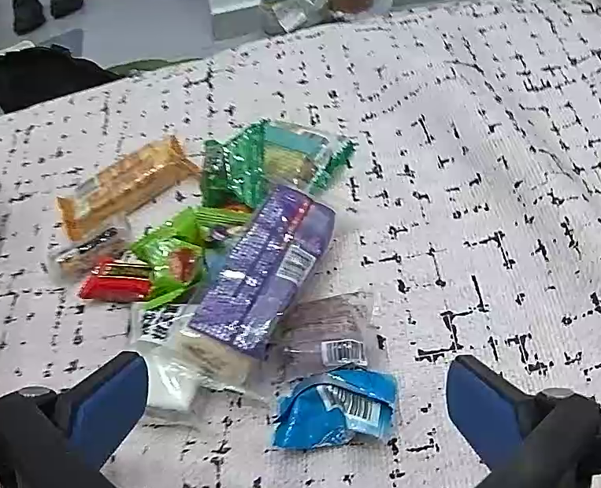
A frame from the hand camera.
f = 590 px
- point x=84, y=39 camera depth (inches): 63
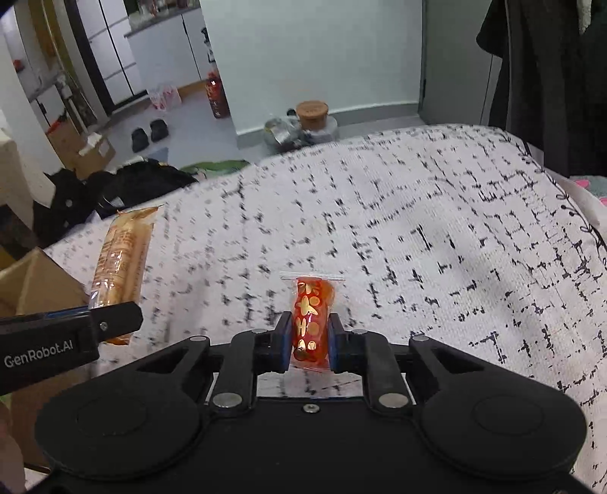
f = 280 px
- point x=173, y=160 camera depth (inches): 51
